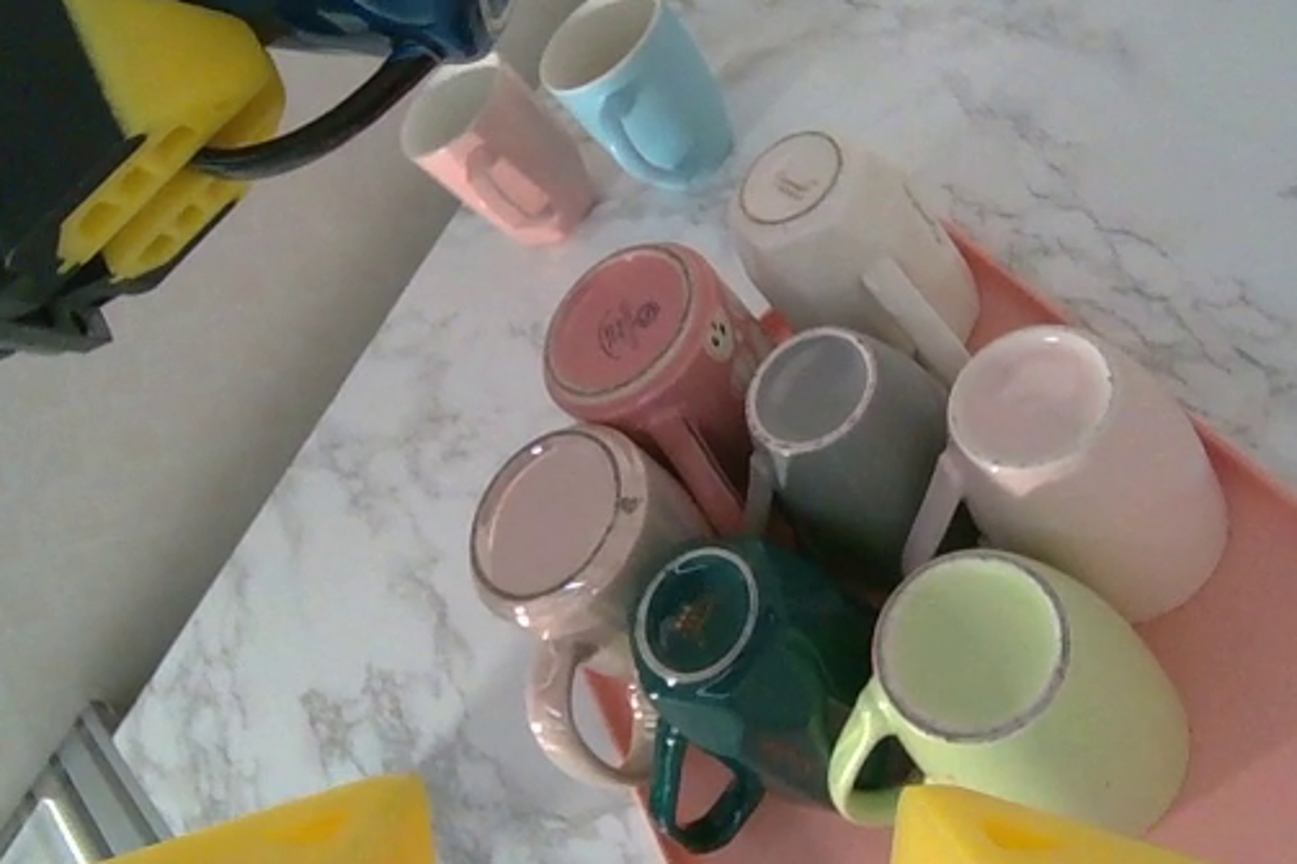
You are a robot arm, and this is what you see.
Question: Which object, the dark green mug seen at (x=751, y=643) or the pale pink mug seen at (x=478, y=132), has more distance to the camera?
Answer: The pale pink mug is farther.

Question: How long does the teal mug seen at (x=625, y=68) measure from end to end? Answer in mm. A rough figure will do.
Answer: Estimated 123mm.

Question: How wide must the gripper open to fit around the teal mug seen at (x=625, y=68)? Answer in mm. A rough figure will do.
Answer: It measures about 76mm.

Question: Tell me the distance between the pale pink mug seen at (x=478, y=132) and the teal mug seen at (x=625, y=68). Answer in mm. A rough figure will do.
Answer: Just about 100mm.

